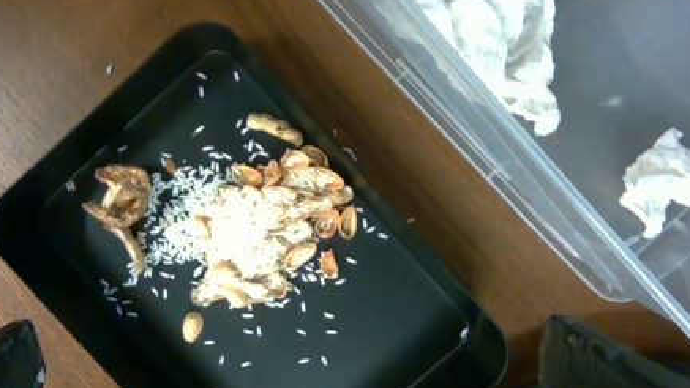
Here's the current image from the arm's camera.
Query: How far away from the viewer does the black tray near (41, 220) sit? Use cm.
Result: Roughly 31.4 centimeters from the viewpoint.
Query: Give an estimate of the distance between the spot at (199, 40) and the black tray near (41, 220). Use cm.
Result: Around 15.5 centimeters.
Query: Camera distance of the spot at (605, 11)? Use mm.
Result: The camera is 331 millimeters from the spot at (605, 11).
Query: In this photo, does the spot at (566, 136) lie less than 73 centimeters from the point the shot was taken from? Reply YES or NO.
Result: YES
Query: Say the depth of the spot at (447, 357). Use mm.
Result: 345 millimeters.
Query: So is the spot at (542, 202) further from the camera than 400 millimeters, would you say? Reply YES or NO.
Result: NO
